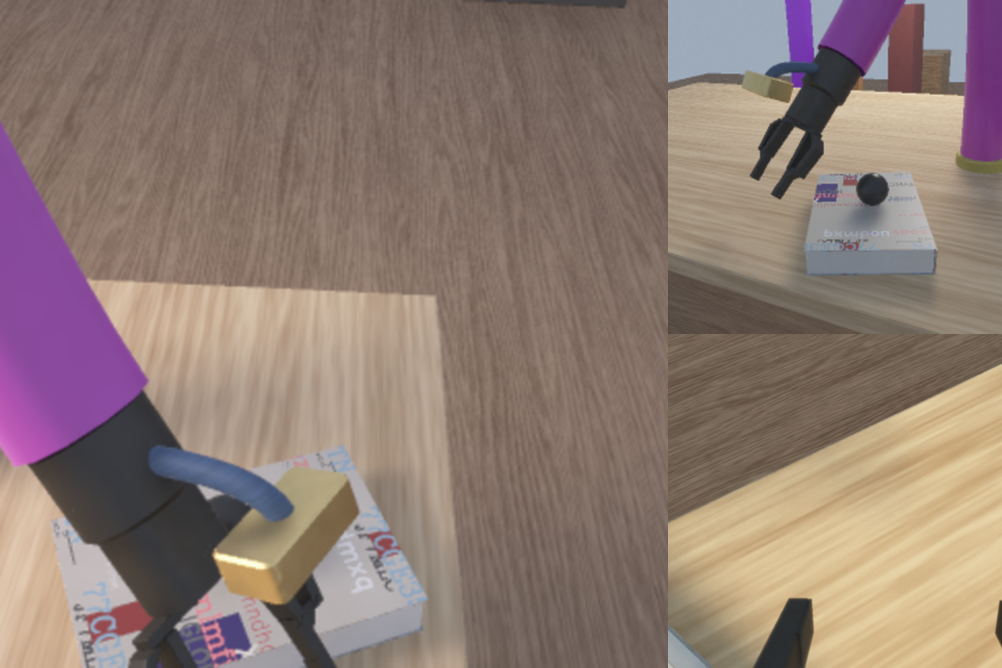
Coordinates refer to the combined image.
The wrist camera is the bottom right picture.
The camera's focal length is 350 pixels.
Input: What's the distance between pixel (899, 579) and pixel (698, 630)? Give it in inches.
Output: 3.9 in
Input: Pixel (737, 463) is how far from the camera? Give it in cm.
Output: 94.7 cm
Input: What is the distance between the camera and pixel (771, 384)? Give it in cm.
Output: 103.8 cm
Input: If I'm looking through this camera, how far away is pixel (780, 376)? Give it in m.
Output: 1.047 m
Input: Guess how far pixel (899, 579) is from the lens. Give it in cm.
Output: 17.4 cm
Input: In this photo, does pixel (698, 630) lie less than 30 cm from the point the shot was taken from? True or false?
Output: True
